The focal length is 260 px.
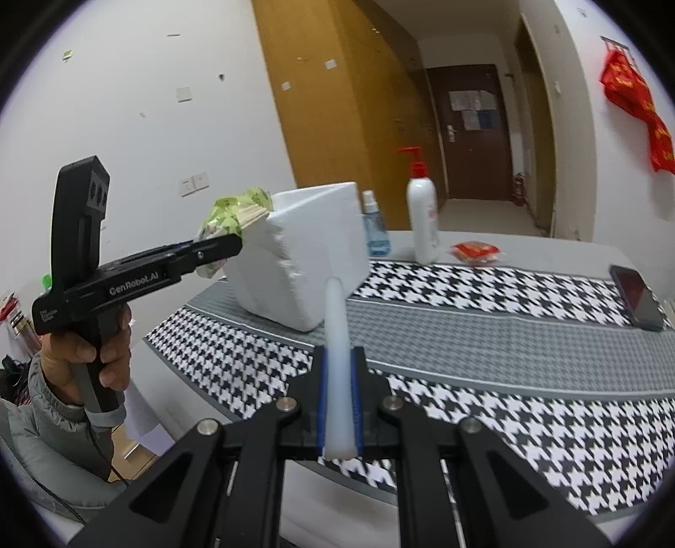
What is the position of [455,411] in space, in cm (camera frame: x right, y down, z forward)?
(10.4, 11.0, 19.3)

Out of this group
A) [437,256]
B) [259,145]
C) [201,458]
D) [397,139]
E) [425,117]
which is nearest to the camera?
[201,458]

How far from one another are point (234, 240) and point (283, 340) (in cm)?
18.6

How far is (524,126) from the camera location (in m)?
2.003

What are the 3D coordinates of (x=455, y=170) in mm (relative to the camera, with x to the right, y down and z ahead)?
(1712, -1699, 3216)

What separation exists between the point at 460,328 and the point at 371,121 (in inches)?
59.56

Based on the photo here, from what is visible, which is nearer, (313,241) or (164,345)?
(313,241)

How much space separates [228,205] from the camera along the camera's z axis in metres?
0.210

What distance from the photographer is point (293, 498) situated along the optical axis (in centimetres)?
15.3

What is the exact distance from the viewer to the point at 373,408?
0.073m

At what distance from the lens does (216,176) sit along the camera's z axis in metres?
1.198

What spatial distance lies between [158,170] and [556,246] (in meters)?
1.477

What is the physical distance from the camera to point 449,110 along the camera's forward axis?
9.040 ft

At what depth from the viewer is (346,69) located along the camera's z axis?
1081 millimetres

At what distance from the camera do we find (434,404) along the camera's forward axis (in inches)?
8.13

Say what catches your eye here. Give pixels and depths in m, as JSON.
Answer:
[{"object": "tissue pack", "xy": [234, 211], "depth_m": 0.206}]

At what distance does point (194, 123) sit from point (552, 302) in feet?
5.104

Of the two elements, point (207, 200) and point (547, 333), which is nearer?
point (547, 333)
